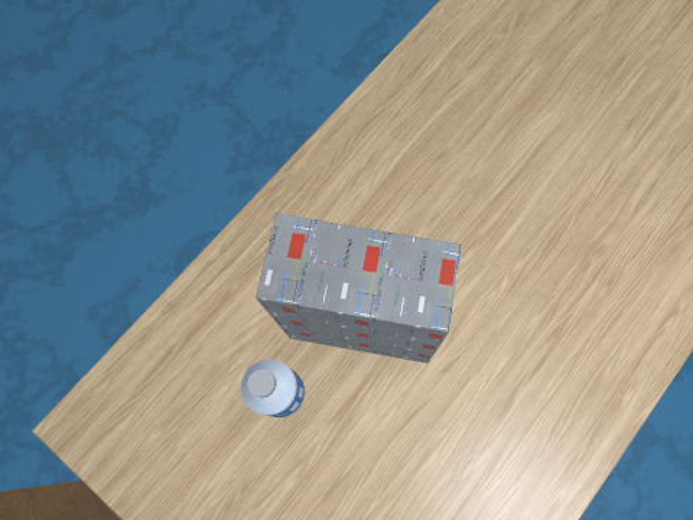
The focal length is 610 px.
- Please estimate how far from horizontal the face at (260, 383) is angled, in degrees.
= 0
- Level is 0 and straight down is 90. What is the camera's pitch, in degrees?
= 73
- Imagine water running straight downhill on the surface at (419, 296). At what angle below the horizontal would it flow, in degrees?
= 0
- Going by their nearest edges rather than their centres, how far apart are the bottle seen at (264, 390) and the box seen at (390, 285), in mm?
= 42
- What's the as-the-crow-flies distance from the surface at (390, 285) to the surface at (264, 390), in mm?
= 195
